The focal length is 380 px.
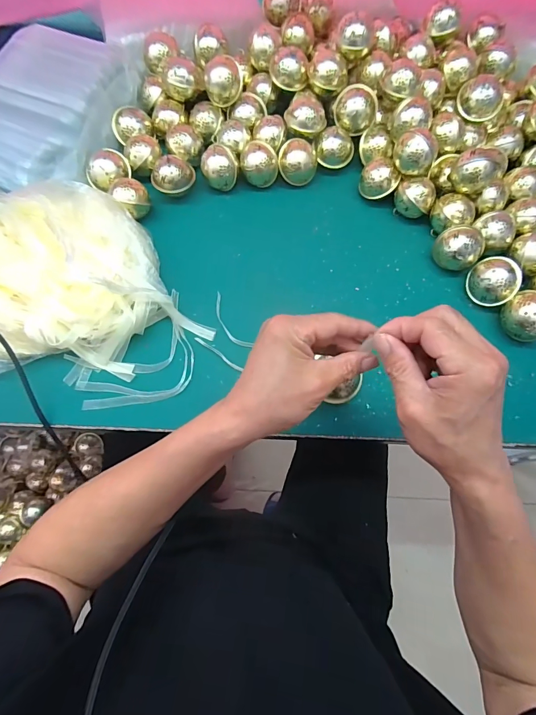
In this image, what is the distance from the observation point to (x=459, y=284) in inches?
20.73

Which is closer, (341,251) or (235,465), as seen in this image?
(341,251)

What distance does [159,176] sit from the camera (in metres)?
0.547

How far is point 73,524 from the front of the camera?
32.3cm

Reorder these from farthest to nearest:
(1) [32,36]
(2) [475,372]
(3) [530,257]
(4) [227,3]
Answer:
(4) [227,3], (1) [32,36], (3) [530,257], (2) [475,372]

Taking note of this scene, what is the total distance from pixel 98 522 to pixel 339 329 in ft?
0.856

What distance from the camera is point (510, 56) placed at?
0.613 m

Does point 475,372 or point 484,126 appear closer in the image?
point 475,372

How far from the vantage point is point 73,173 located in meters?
0.554

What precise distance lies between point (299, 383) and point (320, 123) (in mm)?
480

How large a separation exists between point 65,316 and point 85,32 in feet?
2.380

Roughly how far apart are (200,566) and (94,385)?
260 millimetres

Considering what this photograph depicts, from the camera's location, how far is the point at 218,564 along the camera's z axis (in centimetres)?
46.1

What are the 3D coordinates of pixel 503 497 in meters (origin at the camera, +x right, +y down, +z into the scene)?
(0.172, 0.102, 0.274)

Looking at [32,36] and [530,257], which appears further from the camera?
[32,36]

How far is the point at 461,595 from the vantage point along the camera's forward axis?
365 millimetres

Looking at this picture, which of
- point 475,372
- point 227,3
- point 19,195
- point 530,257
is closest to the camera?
point 475,372

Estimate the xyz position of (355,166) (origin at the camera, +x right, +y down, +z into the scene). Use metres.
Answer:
(0.141, -0.307, 0.604)

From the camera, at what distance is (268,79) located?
0.621 m

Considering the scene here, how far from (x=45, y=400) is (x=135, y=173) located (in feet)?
1.189

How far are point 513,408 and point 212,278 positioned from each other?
426mm

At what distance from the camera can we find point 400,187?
548mm

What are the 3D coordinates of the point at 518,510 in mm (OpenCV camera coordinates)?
(187, 114, 280)
